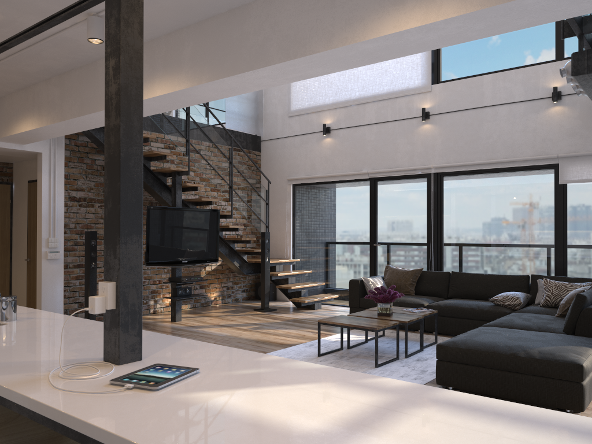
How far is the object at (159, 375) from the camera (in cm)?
166.3
